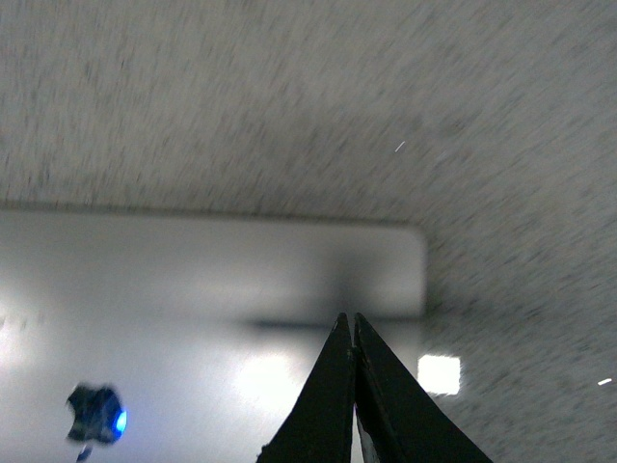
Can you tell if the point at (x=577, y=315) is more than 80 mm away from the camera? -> yes
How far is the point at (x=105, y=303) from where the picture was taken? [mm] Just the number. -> 183
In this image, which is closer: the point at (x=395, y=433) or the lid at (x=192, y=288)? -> point at (x=395, y=433)
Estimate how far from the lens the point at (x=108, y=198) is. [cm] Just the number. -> 21
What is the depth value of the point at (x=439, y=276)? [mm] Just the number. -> 185
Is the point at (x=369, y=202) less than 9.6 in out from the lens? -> yes
